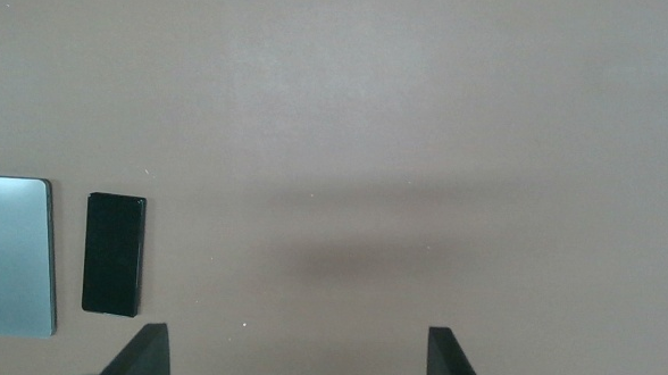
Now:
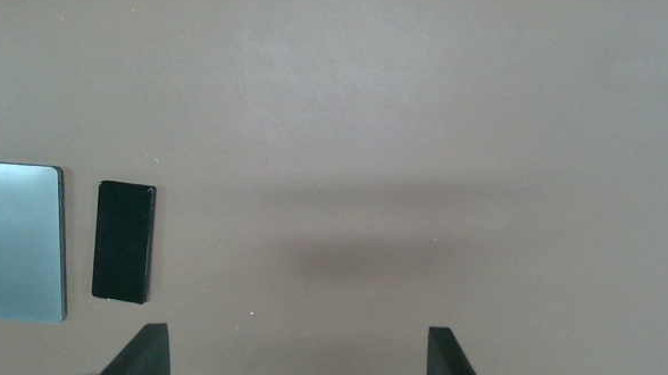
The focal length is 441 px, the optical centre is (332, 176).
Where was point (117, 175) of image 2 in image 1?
[107, 187]
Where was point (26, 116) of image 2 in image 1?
[13, 128]
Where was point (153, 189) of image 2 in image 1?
[144, 200]
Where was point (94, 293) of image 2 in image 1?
[85, 307]
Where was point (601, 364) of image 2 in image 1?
[597, 369]
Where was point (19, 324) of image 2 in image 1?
[8, 339]
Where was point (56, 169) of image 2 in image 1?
[44, 182]
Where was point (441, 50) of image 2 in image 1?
[431, 57]
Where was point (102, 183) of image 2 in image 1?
[91, 195]
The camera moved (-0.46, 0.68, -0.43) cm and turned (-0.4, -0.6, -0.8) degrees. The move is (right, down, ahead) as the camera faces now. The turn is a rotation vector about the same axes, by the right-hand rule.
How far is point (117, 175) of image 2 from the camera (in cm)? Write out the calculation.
Match in image 1: (107, 187)
Lens distortion: small
Corrected for the turn = (107, 187) rotated by (0.4, 0.6, 0.8) degrees = (113, 181)
Shift in y = 181 - 175 = 6 px, too small to triangulate
Estimated depth ≈ 56.7 cm
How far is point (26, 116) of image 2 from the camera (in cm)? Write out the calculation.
Match in image 1: (13, 128)
Lens distortion: small
Corrected for the turn = (13, 128) rotated by (0.4, 0.6, 0.8) degrees = (20, 121)
Shift in x = 20 - 26 = -6 px, too small to triangulate
Estimated depth ≈ 56.0 cm
